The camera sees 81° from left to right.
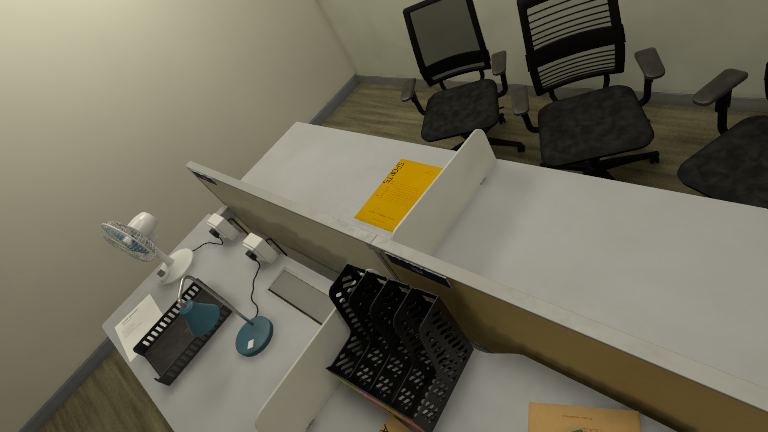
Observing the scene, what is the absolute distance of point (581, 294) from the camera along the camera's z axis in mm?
1269

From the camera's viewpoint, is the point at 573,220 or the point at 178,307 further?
the point at 178,307

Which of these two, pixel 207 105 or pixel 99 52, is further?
pixel 207 105

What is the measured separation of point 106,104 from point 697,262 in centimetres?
319.9

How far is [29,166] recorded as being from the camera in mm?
2668

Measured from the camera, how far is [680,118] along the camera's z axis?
8.015 feet

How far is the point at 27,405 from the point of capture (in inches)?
116.98

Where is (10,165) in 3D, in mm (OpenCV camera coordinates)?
(-2161, -292, 2605)

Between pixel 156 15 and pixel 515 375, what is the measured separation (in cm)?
306.7

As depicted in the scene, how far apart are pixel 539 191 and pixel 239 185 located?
47.44 inches

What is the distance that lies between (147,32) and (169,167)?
899mm

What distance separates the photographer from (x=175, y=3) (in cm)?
300.2

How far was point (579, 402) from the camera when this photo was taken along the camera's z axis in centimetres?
110.0

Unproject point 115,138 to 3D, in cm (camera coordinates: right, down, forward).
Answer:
(-175.8, -50.8, 294.9)

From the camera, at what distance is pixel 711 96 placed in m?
1.679

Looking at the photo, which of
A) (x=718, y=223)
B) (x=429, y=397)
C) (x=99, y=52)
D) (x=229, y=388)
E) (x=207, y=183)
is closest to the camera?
(x=429, y=397)

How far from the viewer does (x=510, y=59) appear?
2976mm

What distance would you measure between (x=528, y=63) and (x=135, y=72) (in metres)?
2.449

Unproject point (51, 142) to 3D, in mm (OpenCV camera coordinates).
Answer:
(-2004, -443, 2714)

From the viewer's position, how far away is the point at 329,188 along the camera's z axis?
6.891ft

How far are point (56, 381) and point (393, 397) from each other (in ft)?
9.565

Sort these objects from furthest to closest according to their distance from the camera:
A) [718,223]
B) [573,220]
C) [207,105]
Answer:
1. [207,105]
2. [573,220]
3. [718,223]

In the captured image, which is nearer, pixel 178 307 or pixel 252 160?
pixel 178 307
